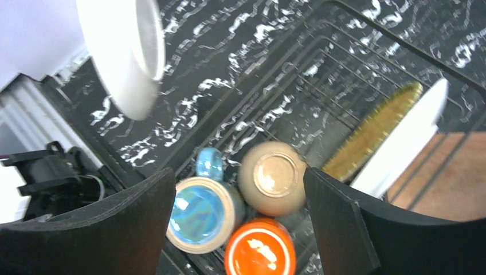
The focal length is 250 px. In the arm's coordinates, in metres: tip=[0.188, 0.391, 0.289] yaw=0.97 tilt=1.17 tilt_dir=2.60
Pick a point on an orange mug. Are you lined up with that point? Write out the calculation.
Orange mug: at (261, 252)
Where the gripper would land if lowered straight down: (261, 194)
Error right in the picture ~ -0.002 m
Error up in the picture ~ -0.067 m
Picture right, in the arm's axes = (cos(yaw), sin(yaw)) = (cos(0.97), sin(0.97)) = (0.565, 0.825)
Picture up, in the arm's axes = (-sin(yaw), cos(yaw)) = (-0.825, 0.565)
Move = error right * picture right + error up * picture up = -0.002 * (0.565, 0.825) + (-0.067) * (-0.825, 0.565) = (0.054, -0.040) m
Goal = tip + move = (0.188, 0.391) + (0.054, -0.040) = (0.242, 0.351) m
Length of the move = sqrt(0.054**2 + (-0.040)**2) = 0.067 m
Lined up (within 0.02 m)? 0.067 >= 0.02, so no
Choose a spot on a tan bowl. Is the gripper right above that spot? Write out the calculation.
Tan bowl: at (271, 187)
Where the gripper would land if lowered straight down: (261, 194)
Error right in the picture ~ 0.013 m
Error up in the picture ~ 0.009 m
Picture right, in the arm's axes = (cos(yaw), sin(yaw)) = (cos(0.97), sin(0.97)) = (0.565, 0.825)
Picture up, in the arm's axes = (-sin(yaw), cos(yaw)) = (-0.825, 0.565)
Move = error right * picture right + error up * picture up = 0.013 * (0.565, 0.825) + 0.009 * (-0.825, 0.565) = (0.000, 0.016) m
Goal = tip + move = (0.188, 0.391) + (0.000, 0.016) = (0.188, 0.407) m
Length of the move = sqrt(0.000**2 + 0.016**2) = 0.016 m
Lined up (within 0.02 m)? 0.016 < 0.02, so yes
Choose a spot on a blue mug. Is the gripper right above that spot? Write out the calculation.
Blue mug: at (200, 215)
Where the gripper would land if lowered straight down: (261, 194)
Error right in the picture ~ -0.065 m
Error up in the picture ~ -0.025 m
Picture right, in the arm's axes = (cos(yaw), sin(yaw)) = (cos(0.97), sin(0.97)) = (0.565, 0.825)
Picture up, in the arm's axes = (-sin(yaw), cos(yaw)) = (-0.825, 0.565)
Move = error right * picture right + error up * picture up = -0.065 * (0.565, 0.825) + (-0.025) * (-0.825, 0.565) = (-0.016, -0.068) m
Goal = tip + move = (0.188, 0.391) + (-0.016, -0.068) = (0.172, 0.323) m
Length of the move = sqrt((-0.016)**2 + (-0.068)**2) = 0.070 m
Lined up (within 0.02 m)? 0.070 >= 0.02, so no
